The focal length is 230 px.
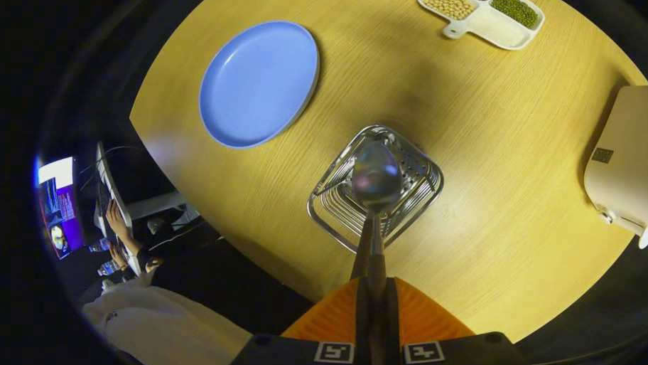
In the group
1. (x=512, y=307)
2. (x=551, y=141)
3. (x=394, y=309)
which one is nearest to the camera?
(x=394, y=309)

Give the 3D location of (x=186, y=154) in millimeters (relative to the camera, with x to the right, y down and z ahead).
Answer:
(-258, -60, 372)

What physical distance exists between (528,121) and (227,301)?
0.472 metres

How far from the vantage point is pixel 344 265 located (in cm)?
28.3

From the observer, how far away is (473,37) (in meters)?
0.181

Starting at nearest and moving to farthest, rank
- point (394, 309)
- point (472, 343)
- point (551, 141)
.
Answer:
point (472, 343), point (394, 309), point (551, 141)

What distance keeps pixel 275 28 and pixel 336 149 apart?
22.2 centimetres

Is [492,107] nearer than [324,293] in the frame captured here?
Yes

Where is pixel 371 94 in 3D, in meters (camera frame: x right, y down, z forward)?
(0.048, -0.112, 0.239)

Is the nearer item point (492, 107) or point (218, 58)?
point (492, 107)

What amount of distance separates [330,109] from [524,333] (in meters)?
0.519

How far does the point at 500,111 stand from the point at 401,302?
0.781ft

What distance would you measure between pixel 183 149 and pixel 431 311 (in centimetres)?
45.0

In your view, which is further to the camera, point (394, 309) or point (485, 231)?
point (485, 231)

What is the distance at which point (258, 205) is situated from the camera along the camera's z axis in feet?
1.028

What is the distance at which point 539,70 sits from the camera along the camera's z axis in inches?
6.10

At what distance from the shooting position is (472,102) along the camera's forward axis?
0.652ft

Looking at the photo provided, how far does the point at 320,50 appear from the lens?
0.252 m

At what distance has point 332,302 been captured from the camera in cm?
10.6

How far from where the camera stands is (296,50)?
0.257 m

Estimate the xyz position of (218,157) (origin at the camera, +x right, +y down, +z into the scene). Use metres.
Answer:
(-0.167, -0.044, 0.337)

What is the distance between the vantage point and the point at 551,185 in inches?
6.86

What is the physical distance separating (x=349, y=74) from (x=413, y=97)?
0.271ft
